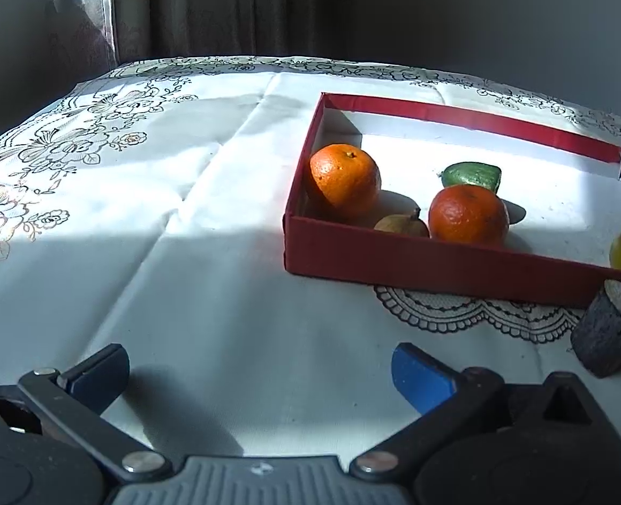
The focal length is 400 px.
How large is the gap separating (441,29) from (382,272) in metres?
1.155

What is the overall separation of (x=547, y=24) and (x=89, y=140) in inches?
47.32

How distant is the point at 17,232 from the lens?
207mm

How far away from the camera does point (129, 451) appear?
6.1 centimetres

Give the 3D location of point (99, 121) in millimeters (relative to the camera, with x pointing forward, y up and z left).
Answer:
(354, 137, 214)

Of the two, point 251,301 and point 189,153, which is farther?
point 189,153

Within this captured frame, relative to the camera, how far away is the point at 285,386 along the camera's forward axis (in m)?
0.147

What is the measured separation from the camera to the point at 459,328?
0.573 feet

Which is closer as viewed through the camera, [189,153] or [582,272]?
[582,272]

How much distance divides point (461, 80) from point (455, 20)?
693 mm

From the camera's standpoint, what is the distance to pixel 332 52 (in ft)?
3.876

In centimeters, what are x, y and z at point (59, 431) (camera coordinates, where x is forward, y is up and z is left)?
(6.4, -3.8, 5.1)

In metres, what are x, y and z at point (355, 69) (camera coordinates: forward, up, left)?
(0.518, 0.255, -0.069)

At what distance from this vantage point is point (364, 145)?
30.8 centimetres

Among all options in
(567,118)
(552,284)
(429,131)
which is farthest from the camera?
(567,118)

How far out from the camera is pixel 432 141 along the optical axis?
0.319 m

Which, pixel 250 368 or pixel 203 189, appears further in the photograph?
pixel 203 189

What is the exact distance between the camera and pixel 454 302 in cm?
18.7

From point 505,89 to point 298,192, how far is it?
0.491 meters

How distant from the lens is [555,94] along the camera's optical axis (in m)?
0.974

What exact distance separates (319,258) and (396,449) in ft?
0.409

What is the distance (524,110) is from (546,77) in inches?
29.30

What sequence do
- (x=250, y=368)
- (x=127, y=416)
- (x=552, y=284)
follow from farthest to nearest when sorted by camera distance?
(x=552, y=284) > (x=250, y=368) > (x=127, y=416)
